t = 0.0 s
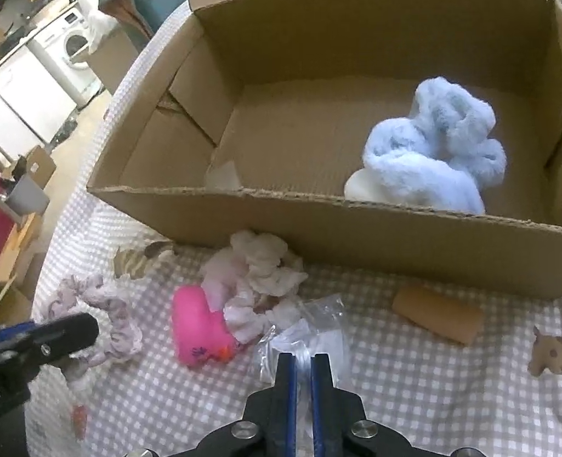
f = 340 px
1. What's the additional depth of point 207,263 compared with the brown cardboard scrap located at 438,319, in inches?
2.2 inches
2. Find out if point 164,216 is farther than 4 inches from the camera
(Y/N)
Y
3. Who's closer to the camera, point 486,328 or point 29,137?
point 486,328
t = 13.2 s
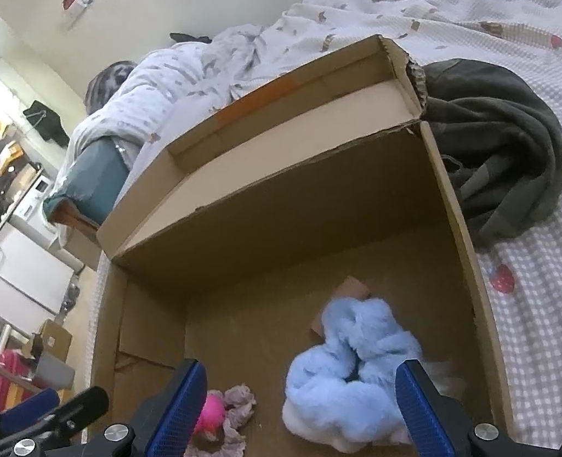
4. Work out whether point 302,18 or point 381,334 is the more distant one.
point 302,18
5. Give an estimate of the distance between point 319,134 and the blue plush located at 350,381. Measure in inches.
6.5 inches
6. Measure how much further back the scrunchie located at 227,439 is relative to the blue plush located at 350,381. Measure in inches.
1.8 inches
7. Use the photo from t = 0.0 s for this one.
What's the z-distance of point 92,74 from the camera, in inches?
94.3 inches
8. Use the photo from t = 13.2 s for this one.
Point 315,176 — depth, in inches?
8.1 inches
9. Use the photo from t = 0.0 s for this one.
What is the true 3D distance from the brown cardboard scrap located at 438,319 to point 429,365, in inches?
1.0 inches
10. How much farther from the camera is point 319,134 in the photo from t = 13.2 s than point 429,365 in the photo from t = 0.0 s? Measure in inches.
3.2 inches
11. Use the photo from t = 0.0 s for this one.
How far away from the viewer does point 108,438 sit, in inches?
6.3 inches
